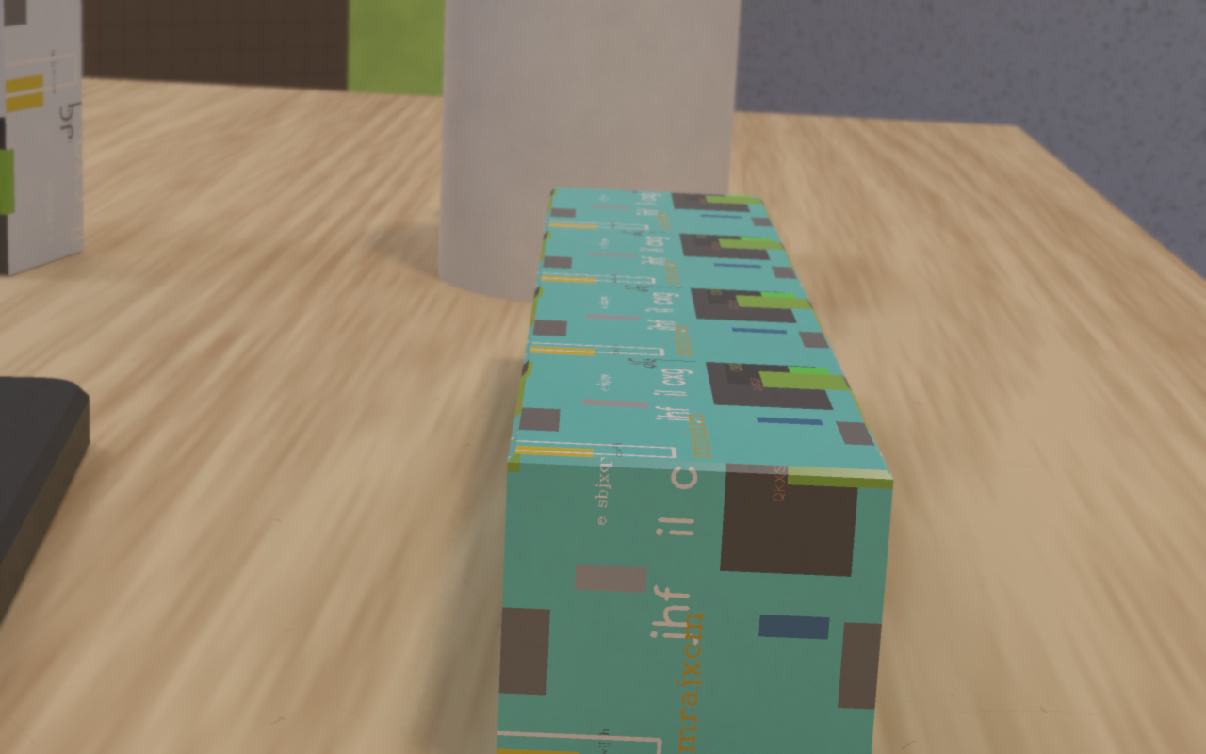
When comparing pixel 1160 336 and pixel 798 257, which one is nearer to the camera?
pixel 1160 336

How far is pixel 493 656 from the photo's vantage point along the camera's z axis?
290mm

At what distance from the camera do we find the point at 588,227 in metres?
0.39

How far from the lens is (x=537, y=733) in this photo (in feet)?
0.81

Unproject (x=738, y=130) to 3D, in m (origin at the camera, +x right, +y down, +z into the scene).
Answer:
(0.056, -0.103, 0.885)

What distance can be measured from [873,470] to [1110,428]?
0.661ft

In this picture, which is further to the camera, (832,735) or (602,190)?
(602,190)

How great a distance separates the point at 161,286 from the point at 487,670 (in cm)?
26.0

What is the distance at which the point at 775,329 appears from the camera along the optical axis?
311 millimetres

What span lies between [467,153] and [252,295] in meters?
0.06

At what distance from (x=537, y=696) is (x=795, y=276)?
126mm

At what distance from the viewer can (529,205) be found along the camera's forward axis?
0.52m

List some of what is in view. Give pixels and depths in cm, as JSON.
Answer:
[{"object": "mug", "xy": [573, 118], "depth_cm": 51.0}]

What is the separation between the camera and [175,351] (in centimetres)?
45.6

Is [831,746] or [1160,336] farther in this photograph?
[1160,336]

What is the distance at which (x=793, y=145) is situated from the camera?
84.5 centimetres

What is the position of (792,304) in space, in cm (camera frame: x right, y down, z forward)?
(2.9, -1.1, 32.9)

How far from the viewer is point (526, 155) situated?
20.26 inches
